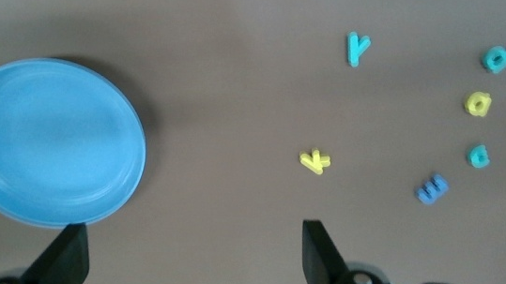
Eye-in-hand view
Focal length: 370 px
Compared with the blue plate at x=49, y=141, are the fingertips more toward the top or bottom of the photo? The fingertips are nearer the bottom of the photo than the blue plate at x=49, y=141.
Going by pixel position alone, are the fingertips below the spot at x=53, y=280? No.
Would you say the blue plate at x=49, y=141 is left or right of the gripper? Left!
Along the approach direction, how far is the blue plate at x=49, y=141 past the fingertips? Something like 24.3 centimeters.
